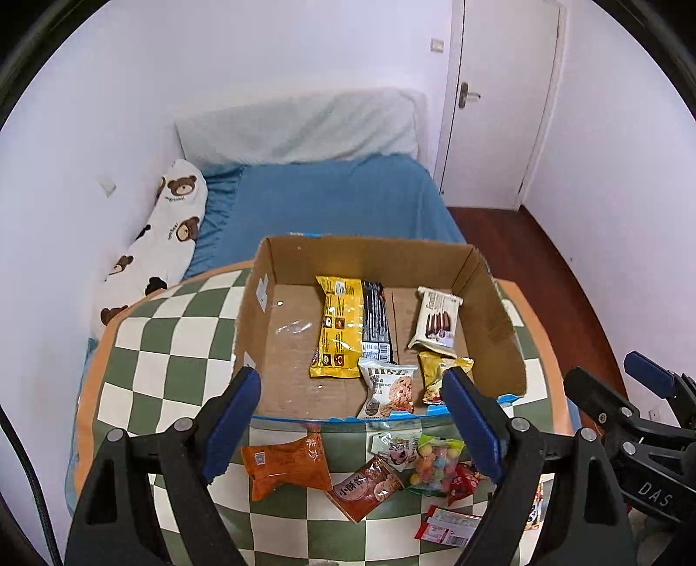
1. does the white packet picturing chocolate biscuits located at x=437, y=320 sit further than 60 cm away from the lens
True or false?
False
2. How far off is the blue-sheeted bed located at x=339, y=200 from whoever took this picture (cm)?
120.5 cm
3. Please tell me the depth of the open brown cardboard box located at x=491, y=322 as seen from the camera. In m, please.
0.351 m
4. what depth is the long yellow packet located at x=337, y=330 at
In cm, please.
36.7 cm
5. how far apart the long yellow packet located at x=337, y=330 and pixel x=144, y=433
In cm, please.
35.8 cm
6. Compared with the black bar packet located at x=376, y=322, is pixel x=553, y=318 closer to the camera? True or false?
False
